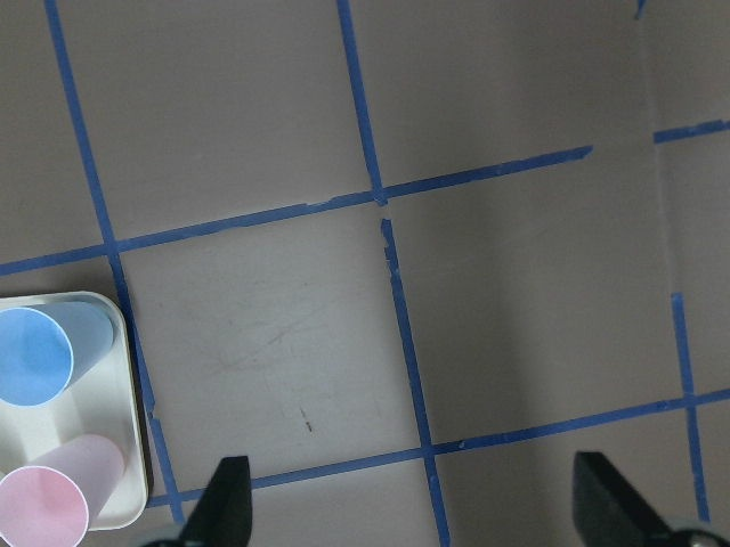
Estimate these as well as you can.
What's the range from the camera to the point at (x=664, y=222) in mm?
459 mm
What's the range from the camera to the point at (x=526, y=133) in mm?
450 mm
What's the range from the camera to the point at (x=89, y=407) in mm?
480 mm
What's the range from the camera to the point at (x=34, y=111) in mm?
450 mm
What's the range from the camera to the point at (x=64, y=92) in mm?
448 mm
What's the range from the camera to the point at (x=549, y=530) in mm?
497 mm
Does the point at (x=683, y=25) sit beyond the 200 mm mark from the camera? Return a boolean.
True
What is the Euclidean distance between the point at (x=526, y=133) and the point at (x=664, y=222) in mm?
144 mm
